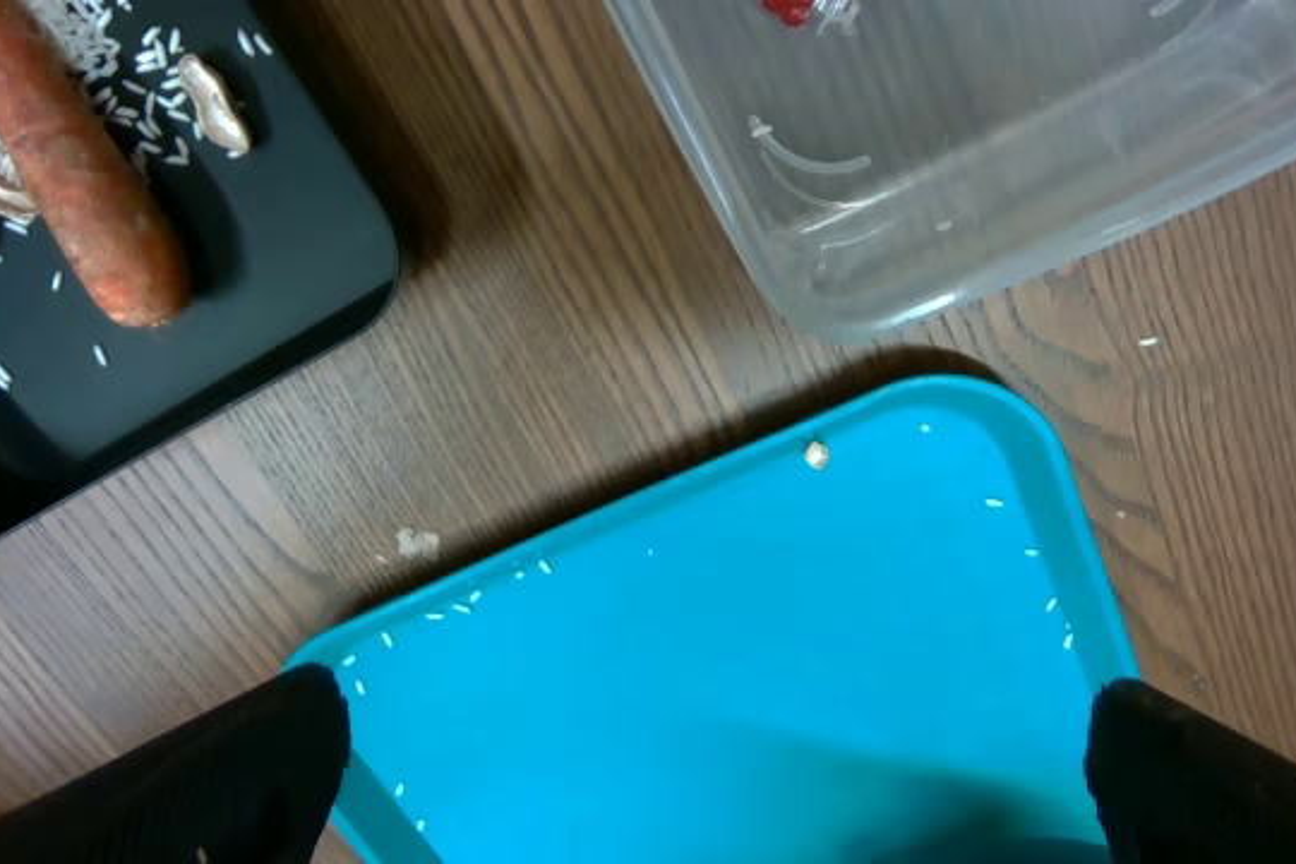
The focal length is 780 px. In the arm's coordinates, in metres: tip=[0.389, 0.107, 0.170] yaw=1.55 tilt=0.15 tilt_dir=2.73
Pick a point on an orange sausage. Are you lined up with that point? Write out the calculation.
Orange sausage: at (106, 219)
Where the gripper would land: (691, 370)
Offset right in the image ≈ -0.164 m
Offset up in the image ≈ 0.050 m
Image right, in the arm's axes = (cos(yaw), sin(yaw)) = (cos(1.55), sin(1.55)) = (0.021, 1.000)
Image up, in the arm's axes = (-sin(yaw), cos(yaw)) = (-1.000, 0.021)
Move = offset right × image right + offset up × image up = -0.164 × (0.021, 1.000) + 0.050 × (-1.000, 0.021) = (-0.053, -0.163) m
Target = tip + move = (0.389, 0.107) + (-0.053, -0.163) = (0.336, -0.056) m
Length of the move = √((-0.053)² + (-0.163)²) = 0.171 m
Lined up (within 0.02 m)? 0.171 ≥ 0.02, so no
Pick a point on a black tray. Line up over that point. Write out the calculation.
Black tray: at (277, 214)
Where the gripper would land: (691, 370)
Offset right in the image ≈ -0.128 m
Offset up in the image ≈ 0.050 m
Image right, in the arm's axes = (cos(yaw), sin(yaw)) = (cos(1.55), sin(1.55)) = (0.021, 1.000)
Image up, in the arm's axes = (-sin(yaw), cos(yaw)) = (-1.000, 0.021)
Move = offset right × image right + offset up × image up = -0.128 × (0.021, 1.000) + 0.050 × (-1.000, 0.021) = (-0.053, -0.127) m
Target = tip + move = (0.389, 0.107) + (-0.053, -0.127) = (0.336, -0.020) m
Length of the move = √((-0.053)² + (-0.127)²) = 0.138 m
Lined up already (within 0.02 m)? 0.138 ≥ 0.02, so no
